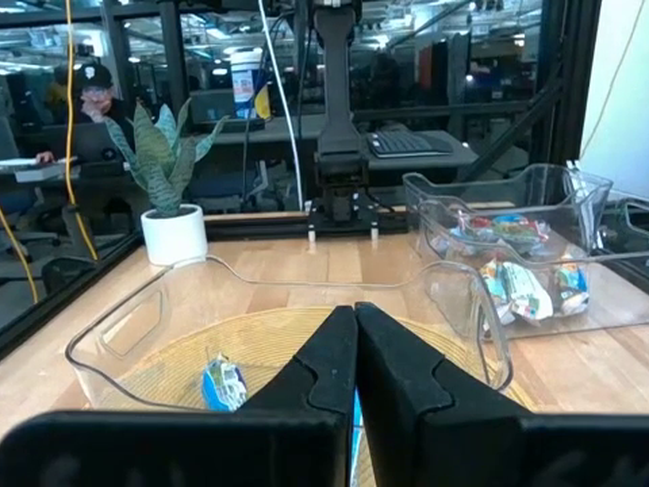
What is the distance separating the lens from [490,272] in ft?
1.59

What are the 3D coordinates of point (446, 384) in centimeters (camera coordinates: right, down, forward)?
(1.8, 2.1, 6.5)

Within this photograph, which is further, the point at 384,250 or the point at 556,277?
the point at 384,250

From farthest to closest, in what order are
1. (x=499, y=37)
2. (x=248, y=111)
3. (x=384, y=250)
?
(x=499, y=37) > (x=248, y=111) > (x=384, y=250)

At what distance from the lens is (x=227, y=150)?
1090mm

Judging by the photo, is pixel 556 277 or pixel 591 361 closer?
pixel 591 361

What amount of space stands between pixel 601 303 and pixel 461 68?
330.6 cm

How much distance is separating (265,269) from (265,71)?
37.58 inches

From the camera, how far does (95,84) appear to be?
248.5cm

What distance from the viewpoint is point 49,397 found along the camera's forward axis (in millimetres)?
388

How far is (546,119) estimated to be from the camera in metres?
0.72

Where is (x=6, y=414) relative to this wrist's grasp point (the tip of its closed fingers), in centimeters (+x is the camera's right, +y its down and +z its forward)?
(-28.2, 12.8, 25.6)

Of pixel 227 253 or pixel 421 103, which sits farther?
pixel 421 103

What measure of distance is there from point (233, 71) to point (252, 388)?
1243 mm

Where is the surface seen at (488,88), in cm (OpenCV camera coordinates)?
(125.8, -118.9, 339.4)

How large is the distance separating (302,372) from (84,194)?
2327 mm

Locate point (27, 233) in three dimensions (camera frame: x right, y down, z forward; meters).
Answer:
(-2.527, -0.087, 3.631)

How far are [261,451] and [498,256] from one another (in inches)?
19.12

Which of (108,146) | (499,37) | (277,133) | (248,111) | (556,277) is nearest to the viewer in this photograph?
(556,277)

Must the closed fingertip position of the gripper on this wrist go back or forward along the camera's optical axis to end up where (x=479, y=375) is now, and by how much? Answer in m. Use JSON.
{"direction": "forward", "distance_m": 0.276}

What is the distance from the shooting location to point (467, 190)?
2.375ft

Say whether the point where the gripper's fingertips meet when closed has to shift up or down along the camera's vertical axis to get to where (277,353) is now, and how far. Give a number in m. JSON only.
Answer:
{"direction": "down", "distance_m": 0.090}

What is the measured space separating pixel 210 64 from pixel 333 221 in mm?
932

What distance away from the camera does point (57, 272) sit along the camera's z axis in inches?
24.52

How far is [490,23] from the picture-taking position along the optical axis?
3.26 metres

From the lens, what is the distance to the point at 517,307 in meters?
0.45

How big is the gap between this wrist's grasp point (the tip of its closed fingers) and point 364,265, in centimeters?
53.9
